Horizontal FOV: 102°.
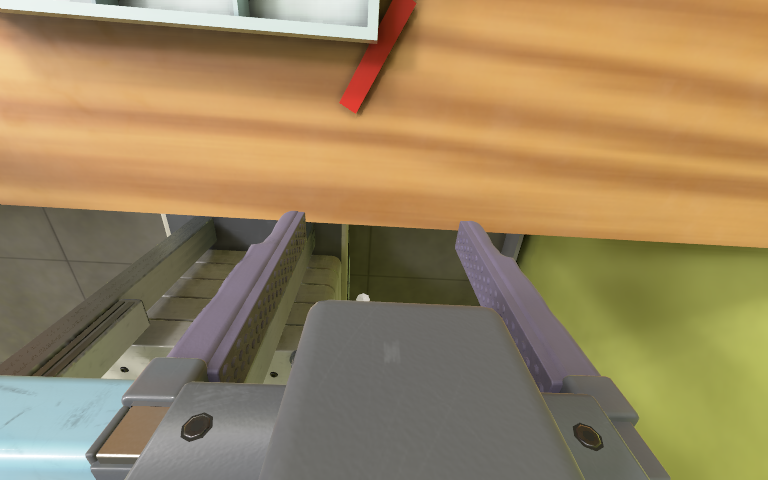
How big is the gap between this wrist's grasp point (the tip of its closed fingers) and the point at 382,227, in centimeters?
103.6

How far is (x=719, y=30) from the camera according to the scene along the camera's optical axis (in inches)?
9.69

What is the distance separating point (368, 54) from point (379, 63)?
0.011m

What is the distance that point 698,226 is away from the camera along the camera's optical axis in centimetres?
32.6

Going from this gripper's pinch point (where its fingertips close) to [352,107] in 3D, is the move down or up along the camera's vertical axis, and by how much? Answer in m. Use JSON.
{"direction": "up", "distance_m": 0.106}

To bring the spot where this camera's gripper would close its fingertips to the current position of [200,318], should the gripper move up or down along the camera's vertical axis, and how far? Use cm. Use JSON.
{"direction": "down", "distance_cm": 2.7}

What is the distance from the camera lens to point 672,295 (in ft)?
2.033

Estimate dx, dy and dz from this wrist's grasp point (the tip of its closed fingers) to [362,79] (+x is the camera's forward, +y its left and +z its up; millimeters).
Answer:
(86, 17, 125)

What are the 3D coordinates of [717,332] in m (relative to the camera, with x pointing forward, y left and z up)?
(0.537, -0.572, -0.159)

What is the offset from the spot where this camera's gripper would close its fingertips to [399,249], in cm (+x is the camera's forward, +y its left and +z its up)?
(108.1, -6.3, -4.3)

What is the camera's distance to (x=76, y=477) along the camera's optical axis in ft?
0.500

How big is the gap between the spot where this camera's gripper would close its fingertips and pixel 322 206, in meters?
0.155

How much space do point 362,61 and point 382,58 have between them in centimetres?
1.6

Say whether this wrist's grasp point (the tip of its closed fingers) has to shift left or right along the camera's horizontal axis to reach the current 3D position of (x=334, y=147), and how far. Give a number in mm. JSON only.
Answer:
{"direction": "left", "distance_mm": 44}

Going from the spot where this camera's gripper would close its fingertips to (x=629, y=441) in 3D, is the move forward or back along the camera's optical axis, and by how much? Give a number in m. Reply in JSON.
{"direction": "back", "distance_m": 0.103}

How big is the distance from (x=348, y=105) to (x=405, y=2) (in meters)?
0.084

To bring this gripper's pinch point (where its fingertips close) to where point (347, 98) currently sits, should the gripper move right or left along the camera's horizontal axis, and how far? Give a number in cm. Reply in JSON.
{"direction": "left", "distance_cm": 3.0}

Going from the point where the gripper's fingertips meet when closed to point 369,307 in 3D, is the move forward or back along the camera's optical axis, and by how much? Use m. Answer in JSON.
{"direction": "back", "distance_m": 0.120}

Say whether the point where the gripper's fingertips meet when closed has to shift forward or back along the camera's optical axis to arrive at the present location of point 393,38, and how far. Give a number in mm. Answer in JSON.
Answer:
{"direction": "forward", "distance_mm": 73}

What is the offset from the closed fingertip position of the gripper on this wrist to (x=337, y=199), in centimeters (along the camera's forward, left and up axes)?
(13.7, 4.4, 3.4)
